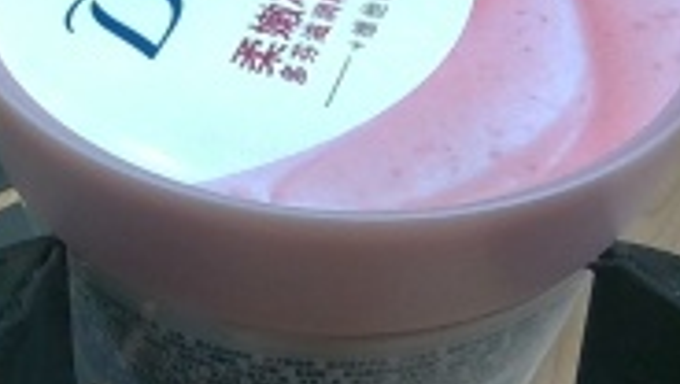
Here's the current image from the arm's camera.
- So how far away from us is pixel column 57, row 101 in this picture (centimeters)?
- It's 7.5 centimeters away.
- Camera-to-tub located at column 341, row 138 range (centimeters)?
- I'd say 7.5 centimeters.
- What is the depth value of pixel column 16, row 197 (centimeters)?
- Somewhere near 24.5 centimeters.
